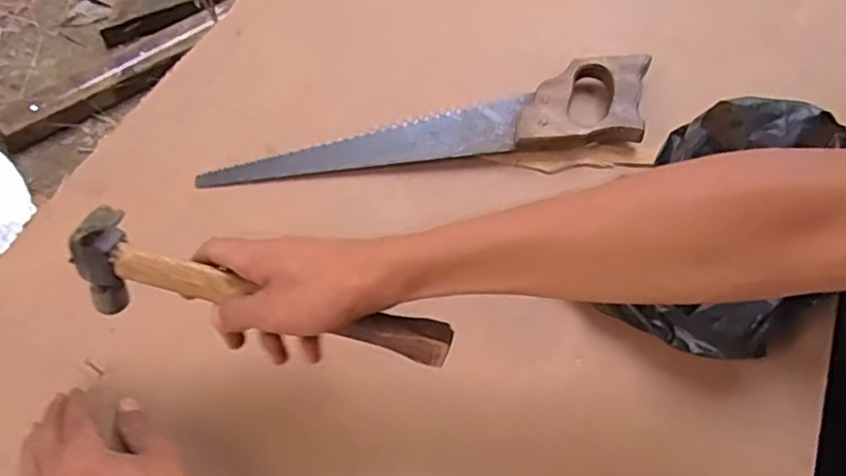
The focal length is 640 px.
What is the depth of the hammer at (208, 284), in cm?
41.7
